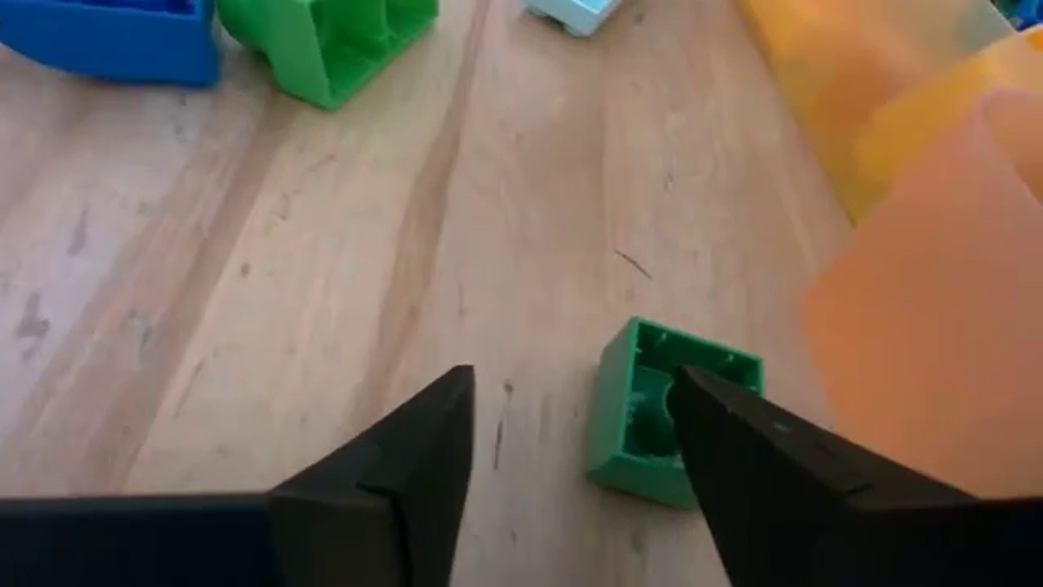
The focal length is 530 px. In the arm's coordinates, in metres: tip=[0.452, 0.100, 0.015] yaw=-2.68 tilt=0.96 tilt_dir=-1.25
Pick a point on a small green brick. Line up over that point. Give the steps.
Small green brick: pixel (672, 406)
Spot straight below the gripper: (556, 413)
Gap right in the picture ≈ 0.017 m
Gap up in the picture ≈ -0.006 m
Picture right, in the arm's axes = (cos(yaw), sin(yaw)) = (cos(-2.68), sin(-2.68)) = (-0.895, -0.445)
Picture up, in the arm's axes = (-sin(yaw), cos(yaw)) = (0.445, -0.895)
Move = gap right · picture right + gap up · picture up = 0.017 · (-0.895, -0.445) + (-0.006) · (0.445, -0.895) = (-0.018, -0.002) m
Target = tip + move = (0.452, 0.100) + (-0.018, -0.002) = (0.434, 0.098) m
Length of the move = √((-0.018)² + (-0.002)²) = 0.018 m
Lined up to begin with (within 0.02 m)? 0.018 < 0.02, so yes
